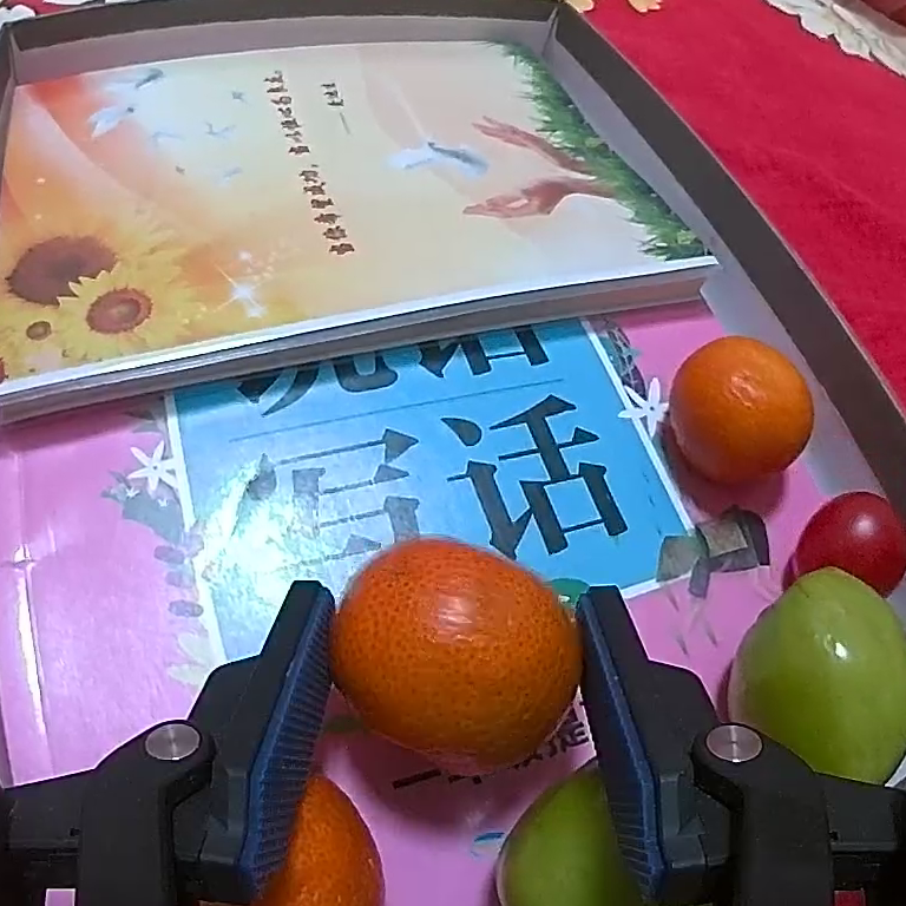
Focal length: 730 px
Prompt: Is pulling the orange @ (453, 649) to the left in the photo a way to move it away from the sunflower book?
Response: No

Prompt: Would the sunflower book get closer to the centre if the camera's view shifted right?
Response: No

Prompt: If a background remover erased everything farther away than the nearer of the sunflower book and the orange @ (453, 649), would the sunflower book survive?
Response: No

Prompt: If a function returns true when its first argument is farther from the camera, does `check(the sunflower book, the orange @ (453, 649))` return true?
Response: Yes

